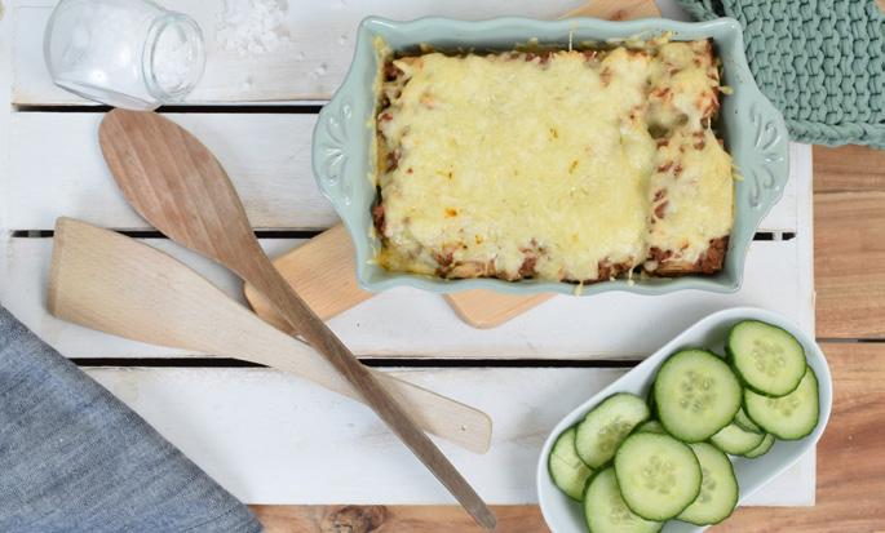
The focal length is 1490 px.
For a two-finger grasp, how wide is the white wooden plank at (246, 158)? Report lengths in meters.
~0.068 m
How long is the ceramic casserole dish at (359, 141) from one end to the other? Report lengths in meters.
~0.255 m
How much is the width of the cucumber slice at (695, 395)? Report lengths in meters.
~0.051 m
